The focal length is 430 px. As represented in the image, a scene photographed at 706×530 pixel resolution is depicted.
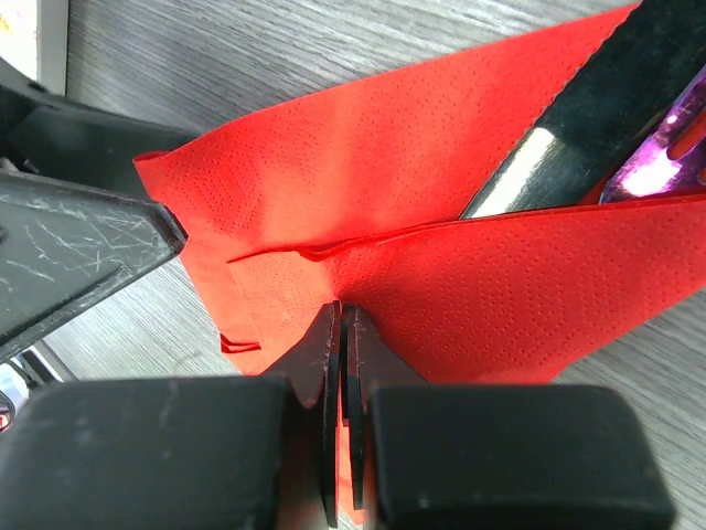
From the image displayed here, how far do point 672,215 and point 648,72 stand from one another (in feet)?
0.09

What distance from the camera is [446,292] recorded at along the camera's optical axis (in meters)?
0.12

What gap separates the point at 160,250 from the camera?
0.323 ft

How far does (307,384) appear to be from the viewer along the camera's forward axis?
0.08 metres

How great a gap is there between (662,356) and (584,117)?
0.192ft

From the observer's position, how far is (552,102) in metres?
0.09

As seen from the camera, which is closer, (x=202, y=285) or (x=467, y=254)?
(x=467, y=254)

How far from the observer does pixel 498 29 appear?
0.10 m

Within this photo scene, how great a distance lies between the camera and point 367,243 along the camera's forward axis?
0.13 meters

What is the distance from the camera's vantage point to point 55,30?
0.623ft

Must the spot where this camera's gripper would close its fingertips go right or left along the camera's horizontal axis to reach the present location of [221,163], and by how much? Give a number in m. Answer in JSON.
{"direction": "left", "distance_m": 0.043}

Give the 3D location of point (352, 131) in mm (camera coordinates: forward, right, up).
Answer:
(121, -1, 37)

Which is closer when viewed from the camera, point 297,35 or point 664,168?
point 664,168

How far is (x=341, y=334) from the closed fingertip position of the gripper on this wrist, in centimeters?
3.7

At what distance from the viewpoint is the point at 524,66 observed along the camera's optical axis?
9.3cm

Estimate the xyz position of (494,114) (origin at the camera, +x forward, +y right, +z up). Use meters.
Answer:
(0.100, 0.033, 0.035)

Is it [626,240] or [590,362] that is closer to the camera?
[626,240]

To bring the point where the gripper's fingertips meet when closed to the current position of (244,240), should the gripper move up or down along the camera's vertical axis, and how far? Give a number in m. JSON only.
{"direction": "up", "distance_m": 0.027}

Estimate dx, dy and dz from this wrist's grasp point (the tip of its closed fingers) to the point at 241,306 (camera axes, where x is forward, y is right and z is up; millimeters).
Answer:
(31, -45, 1)

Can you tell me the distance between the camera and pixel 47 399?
0.110 ft

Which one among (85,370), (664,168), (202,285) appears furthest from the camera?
(85,370)

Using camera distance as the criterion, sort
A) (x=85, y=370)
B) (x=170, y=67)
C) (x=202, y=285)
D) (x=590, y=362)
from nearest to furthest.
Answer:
(x=590, y=362) < (x=170, y=67) < (x=202, y=285) < (x=85, y=370)

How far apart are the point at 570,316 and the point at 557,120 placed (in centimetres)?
4.5

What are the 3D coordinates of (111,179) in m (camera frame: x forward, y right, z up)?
(0.159, -0.090, 0.032)

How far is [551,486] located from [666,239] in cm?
7.8

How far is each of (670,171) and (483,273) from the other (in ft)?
0.15

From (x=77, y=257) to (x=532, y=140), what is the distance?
0.350 ft
